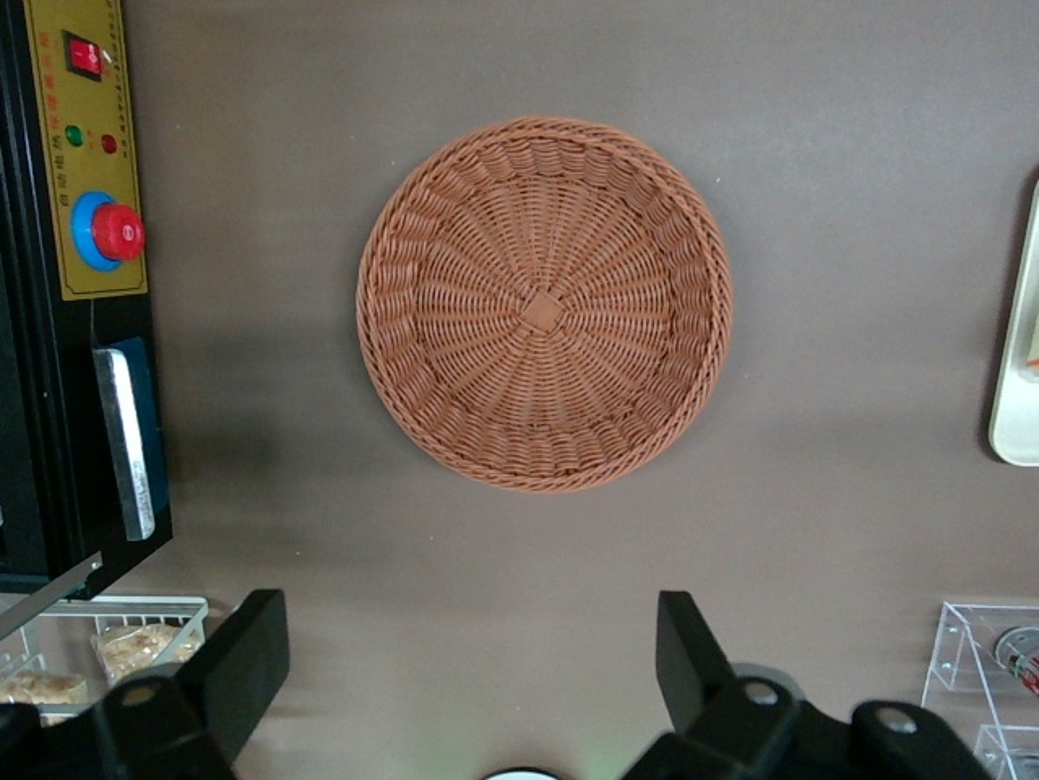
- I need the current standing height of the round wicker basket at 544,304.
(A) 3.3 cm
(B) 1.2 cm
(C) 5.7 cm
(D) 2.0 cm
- C
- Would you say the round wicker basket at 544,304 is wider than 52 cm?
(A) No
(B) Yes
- A
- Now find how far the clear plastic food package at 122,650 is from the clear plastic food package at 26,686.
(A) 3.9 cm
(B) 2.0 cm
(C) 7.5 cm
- C
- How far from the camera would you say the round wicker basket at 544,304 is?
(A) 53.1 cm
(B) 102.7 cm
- A
